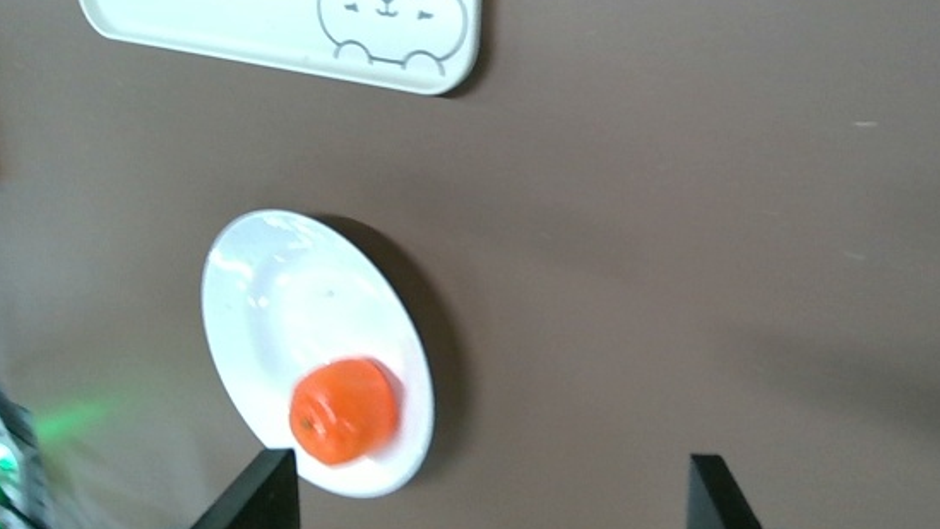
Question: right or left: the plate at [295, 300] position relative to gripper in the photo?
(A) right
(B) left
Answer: (B)

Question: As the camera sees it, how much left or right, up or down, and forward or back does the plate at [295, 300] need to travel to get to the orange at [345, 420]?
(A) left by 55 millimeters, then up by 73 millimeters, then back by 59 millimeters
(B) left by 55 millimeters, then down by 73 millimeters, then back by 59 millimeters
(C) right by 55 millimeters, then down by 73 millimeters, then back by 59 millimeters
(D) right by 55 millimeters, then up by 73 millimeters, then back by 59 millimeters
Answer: (C)

